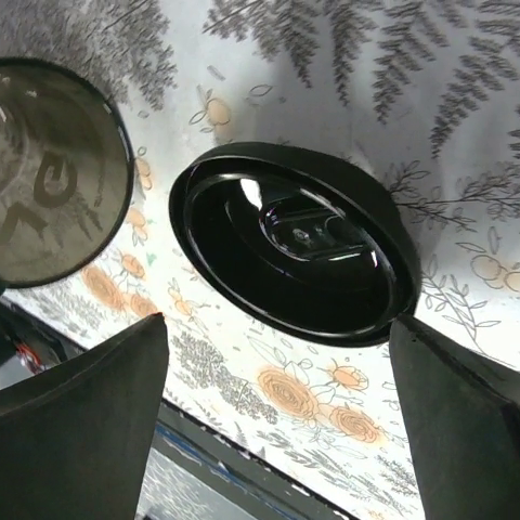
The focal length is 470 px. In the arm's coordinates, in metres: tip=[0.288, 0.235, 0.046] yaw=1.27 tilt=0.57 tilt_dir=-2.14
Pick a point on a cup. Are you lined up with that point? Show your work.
Cup: at (0, 145)
Spot straight below the gripper: (326, 264)
Error right in the picture ≈ -0.123 m
Error up in the picture ≈ 0.030 m
Picture right, in the arm's axes = (cos(yaw), sin(yaw)) = (cos(1.27), sin(1.27)) = (0.296, 0.955)
Picture up, in the arm's axes = (-sin(yaw), cos(yaw)) = (-0.955, 0.296)
Move = error right × picture right + error up × picture up = -0.123 × (0.296, 0.955) + 0.030 × (-0.955, 0.296) = (-0.065, -0.109) m
Goal = tip + move = (0.288, 0.235) + (-0.065, -0.109) = (0.223, 0.126) m
Length of the move = √((-0.065)² + (-0.109)²) = 0.127 m
Lined up (within 0.02 m)? 0.127 ≥ 0.02, so no
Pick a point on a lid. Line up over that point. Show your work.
Lid: at (290, 232)
Spot straight below the gripper: (326, 264)
Error right in the picture ≈ -0.011 m
Error up in the picture ≈ 0.014 m
Picture right, in the arm's axes = (cos(yaw), sin(yaw)) = (cos(1.27), sin(1.27)) = (0.296, 0.955)
Picture up, in the arm's axes = (-sin(yaw), cos(yaw)) = (-0.955, 0.296)
Move = error right × picture right + error up × picture up = -0.011 × (0.296, 0.955) + 0.014 × (-0.955, 0.296) = (-0.017, -0.006) m
Goal = tip + move = (0.288, 0.235) + (-0.017, -0.006) = (0.271, 0.229) m
Length of the move = √((-0.017)² + (-0.006)²) = 0.018 m
Lined up before the move (within 0.02 m)? 0.018 < 0.02, so yes
